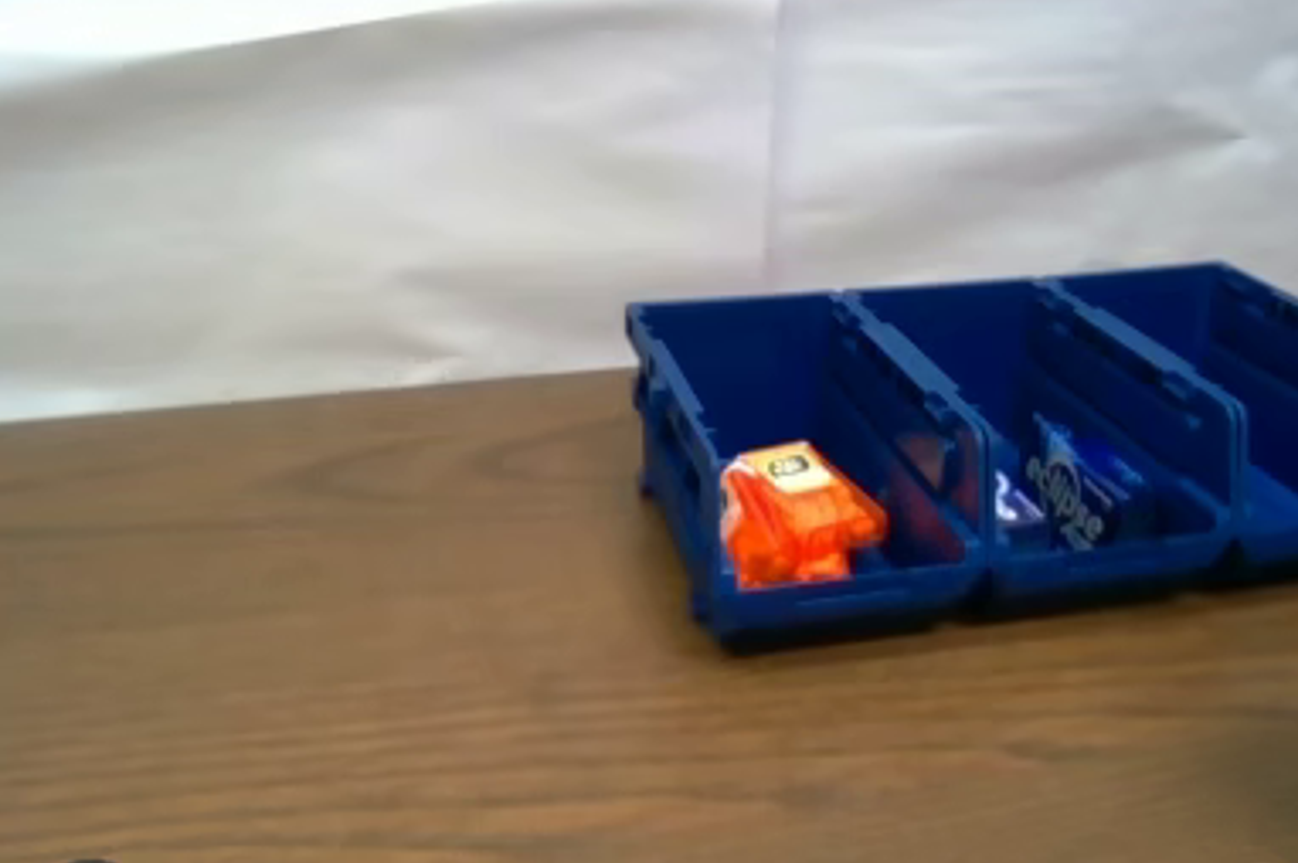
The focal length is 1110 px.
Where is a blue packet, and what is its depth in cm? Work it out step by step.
Pixel: (1092, 487)
Edges: (1036, 501), (1121, 459)
Span in the image = √((1121 − 1036)² + (501 − 459)²) = 95 px
Real span ≈ 3.7 cm
Depth = focal length × real span ÷ span in the image = 1110 × 3.7 ÷ 95 = 43.2 cm
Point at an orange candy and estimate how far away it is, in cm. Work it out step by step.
Pixel: (807, 518)
Edges: (720, 519), (876, 505)
Span in the image = √((876 − 720)² + (519 − 505)²) = 157 px
Real span ≈ 5.8 cm
Depth = focal length × real span ÷ span in the image = 1110 × 5.8 ÷ 157 = 41.0 cm
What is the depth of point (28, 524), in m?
0.48
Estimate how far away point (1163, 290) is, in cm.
51.9
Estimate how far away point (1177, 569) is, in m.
0.41
